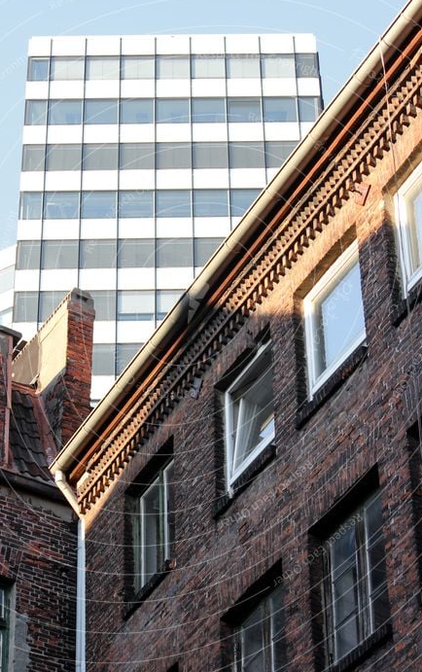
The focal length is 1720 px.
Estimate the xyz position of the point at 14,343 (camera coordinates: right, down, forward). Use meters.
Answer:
(-3.27, 0.13, 28.46)

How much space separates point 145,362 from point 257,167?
177 feet

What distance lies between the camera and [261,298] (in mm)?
23253

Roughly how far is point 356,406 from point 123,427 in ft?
22.1

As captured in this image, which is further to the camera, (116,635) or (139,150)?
(139,150)

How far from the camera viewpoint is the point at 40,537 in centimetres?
2583

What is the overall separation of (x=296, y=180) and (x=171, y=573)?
5504 mm

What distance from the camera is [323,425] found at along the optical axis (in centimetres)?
2049

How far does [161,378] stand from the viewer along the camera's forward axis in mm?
25142

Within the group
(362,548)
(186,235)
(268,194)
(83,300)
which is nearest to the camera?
(362,548)

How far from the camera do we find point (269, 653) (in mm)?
20505

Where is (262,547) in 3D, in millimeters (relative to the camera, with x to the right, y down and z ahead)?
(622, 2571, 20948)

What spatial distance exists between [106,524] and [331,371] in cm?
604

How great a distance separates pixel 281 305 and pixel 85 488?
5.52 meters

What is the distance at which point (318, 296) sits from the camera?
22148 millimetres

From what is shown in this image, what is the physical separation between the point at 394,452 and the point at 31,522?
8.65m

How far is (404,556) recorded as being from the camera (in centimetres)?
1793

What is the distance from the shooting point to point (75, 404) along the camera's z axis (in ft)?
93.8

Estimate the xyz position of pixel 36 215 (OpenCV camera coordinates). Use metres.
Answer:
(-8.04, -5.55, 78.96)

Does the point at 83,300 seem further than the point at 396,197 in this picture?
Yes

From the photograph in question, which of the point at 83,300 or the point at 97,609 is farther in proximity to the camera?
the point at 83,300

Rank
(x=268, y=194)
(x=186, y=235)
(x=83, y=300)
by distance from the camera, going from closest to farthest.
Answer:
(x=268, y=194) < (x=83, y=300) < (x=186, y=235)

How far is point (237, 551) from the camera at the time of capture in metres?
21.5
